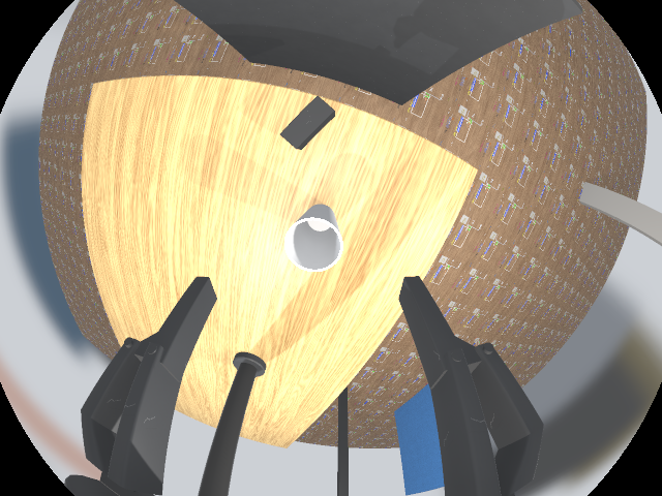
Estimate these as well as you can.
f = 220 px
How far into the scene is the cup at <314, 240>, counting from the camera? 12.8 inches
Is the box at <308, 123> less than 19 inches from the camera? Yes
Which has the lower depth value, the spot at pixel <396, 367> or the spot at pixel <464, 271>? The spot at pixel <464, 271>
